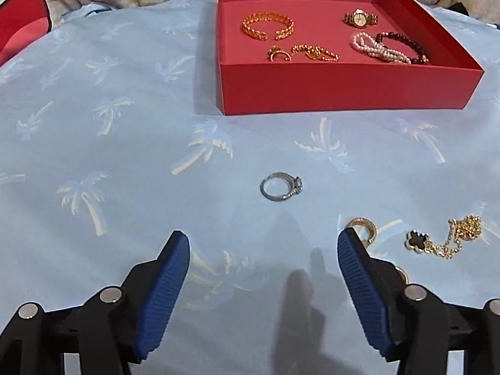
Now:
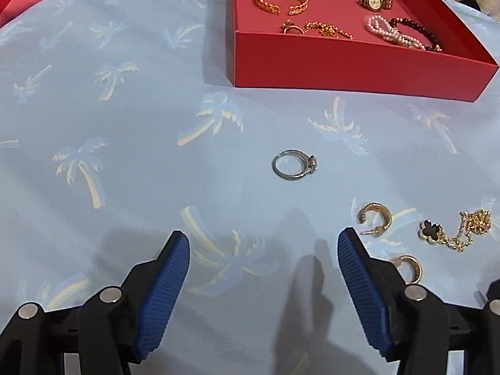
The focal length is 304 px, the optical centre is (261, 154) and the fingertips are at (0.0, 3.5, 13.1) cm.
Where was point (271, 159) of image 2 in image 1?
[259, 183]
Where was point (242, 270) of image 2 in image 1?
[234, 287]
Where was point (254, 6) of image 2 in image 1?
[242, 33]
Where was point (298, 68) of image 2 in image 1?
[283, 94]
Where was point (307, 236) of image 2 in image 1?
[295, 252]
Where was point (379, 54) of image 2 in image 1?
[364, 72]
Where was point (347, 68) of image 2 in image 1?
[330, 89]
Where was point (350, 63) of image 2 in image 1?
[336, 84]
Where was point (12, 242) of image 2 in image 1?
[22, 268]
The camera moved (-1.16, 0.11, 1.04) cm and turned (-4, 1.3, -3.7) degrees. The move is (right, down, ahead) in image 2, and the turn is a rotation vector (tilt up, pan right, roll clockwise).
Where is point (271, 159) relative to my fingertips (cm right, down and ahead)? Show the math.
Same point in image 1: (259, 183)
Lens distortion: small
Corrected for the turn = (259, 183) rotated by (4, -1.3, 3.7) degrees = (251, 161)
Disparity in x = 251 − 271 = -20 px
Pixels from centre = 251 − 261 = -10 px
Depth = (focal length × move right − pixels from centre × move ahead) / disparity = (304 × (-1.16) − (-10) × 1.04) / (-20) = (-352.64 − (-10.4)) / (-20) = -342.24 / (-20) = 17.1 cm
Right of the camera = (x − centre x) × depth / focal length = (271 − 261) × 17.1 / 304 = 0.6 cm
Down from the camera = (y − centre y) × depth / focal length = (159 − 154) × 17.1 / 304 = 0.3 cm
From the fingertips = (right, down, depth) − fingertips = (0.6, 0.3, 17.1) − (0.0, 3.5, 13.1) = (0.6, -3.2, 4.0) cm
Between the fingers? no
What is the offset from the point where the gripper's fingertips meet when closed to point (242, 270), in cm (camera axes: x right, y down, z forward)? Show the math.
Same point in image 1: (234, 287)
Lens distortion: too large to triangulate
Depth by eye ≈ 12.9 cm
Right of the camera ≈ -0.8 cm
Down from the camera ≈ 5.2 cm
From the fingertips = (right, down, depth) − fingertips = (-0.8, 5.2, 12.9) − (0.0, 3.5, 13.1) = (-0.8, 1.7, -0.2) cm
Between the fingers? maybe
